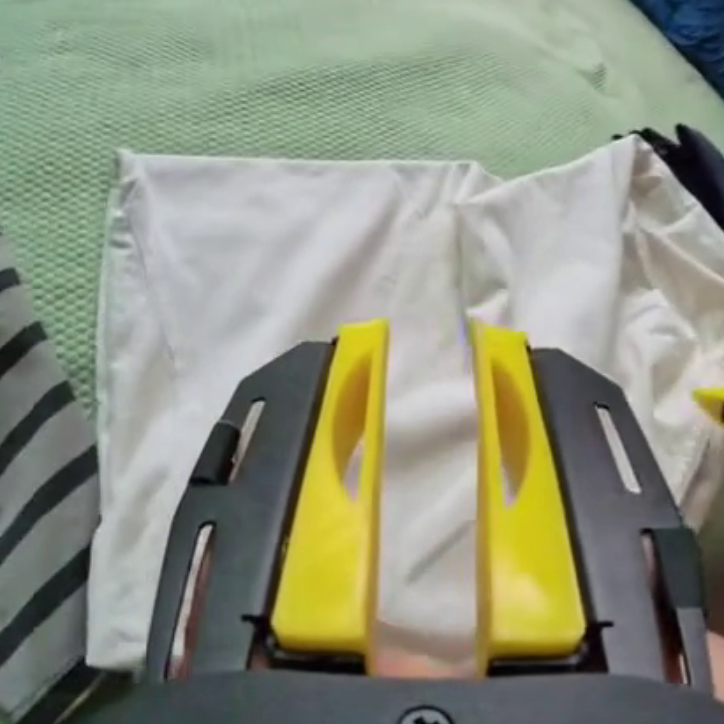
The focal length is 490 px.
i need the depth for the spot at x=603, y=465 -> 3.2 in.
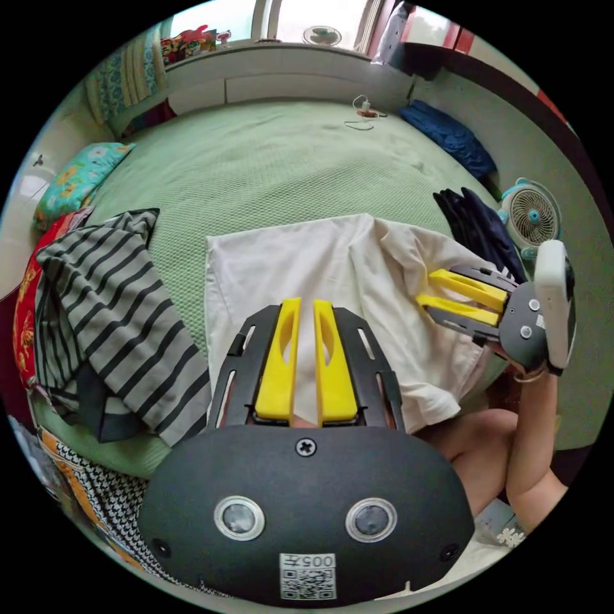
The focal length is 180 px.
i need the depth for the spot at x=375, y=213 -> 12.1 in.
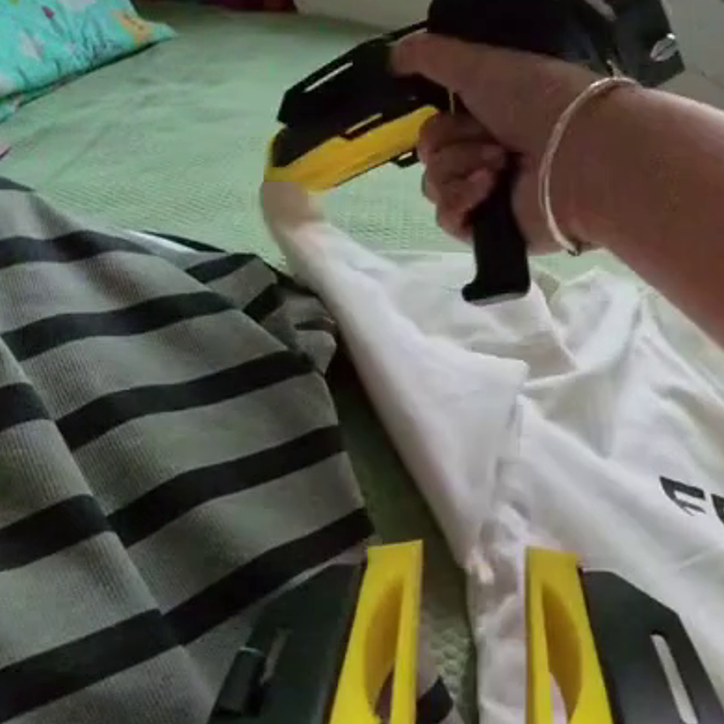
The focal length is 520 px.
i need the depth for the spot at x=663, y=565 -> 9.8 in.
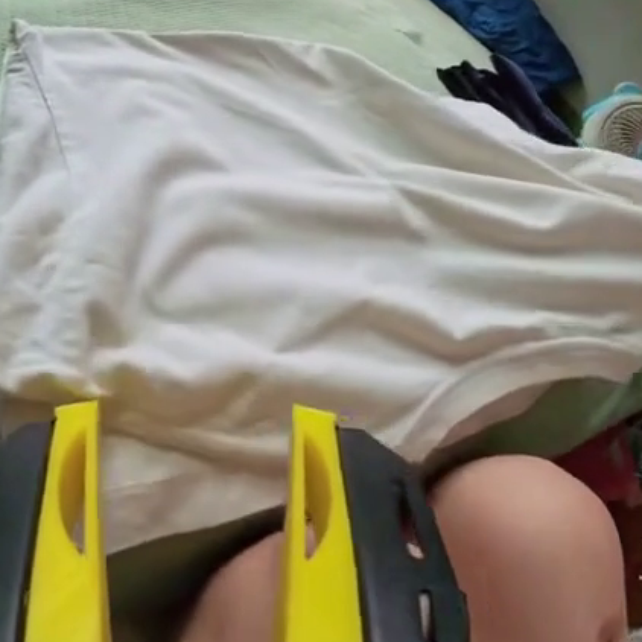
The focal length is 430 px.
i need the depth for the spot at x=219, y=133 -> 11.4 in.
